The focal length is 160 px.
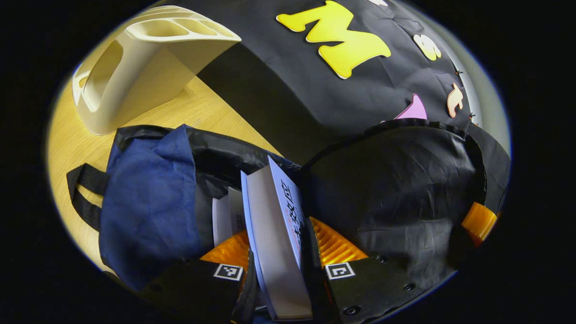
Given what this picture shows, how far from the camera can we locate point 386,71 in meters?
0.380

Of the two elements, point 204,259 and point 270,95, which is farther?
point 270,95

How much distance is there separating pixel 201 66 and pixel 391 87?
591 millimetres

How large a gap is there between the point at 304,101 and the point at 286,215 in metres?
0.422

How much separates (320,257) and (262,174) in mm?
93

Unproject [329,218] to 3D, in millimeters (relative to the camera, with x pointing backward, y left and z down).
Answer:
(-133, -39, 60)

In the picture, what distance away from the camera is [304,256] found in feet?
0.309

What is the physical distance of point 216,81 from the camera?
0.368 m

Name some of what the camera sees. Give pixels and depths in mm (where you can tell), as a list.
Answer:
- book (275,243): 98 mm
- table (189,112): 250 mm
- schoolbag (145,204)
- bookshelf (136,63)

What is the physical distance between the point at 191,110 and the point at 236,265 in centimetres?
31.8

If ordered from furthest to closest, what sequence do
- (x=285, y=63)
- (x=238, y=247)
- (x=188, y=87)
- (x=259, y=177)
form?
(x=285, y=63), (x=188, y=87), (x=259, y=177), (x=238, y=247)

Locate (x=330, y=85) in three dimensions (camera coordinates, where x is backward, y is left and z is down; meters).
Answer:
(-0.424, -0.135, -0.274)

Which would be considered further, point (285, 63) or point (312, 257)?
point (285, 63)

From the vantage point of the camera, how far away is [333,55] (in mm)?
357

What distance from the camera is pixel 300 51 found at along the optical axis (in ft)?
1.147

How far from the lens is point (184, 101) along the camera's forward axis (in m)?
0.249

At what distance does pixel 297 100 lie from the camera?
0.432 meters

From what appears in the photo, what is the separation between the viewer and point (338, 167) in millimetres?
153
